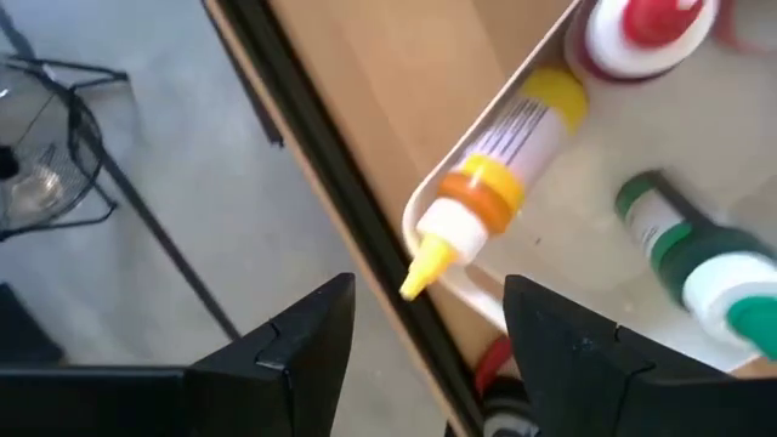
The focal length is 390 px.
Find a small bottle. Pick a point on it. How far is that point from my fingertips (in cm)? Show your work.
Where the fingertips would meet: at (428, 291), depth: about 11.0 cm
Small bottle: at (487, 182), depth: about 15.2 cm
Ahead = object depth - fingertip depth = 15.2 - 11.0 = 4.2 cm
Right of the fingertips: about 2.7 cm
Down from the fingertips: about -3.4 cm
Distance = sqrt(ahead^2 + right^2 + down^2) = sqrt(4.2^2 + 2.7^2 + (-3.4)^2) = 6.0 cm
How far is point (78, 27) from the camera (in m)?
1.193
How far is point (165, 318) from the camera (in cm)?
161.7
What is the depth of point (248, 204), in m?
1.273
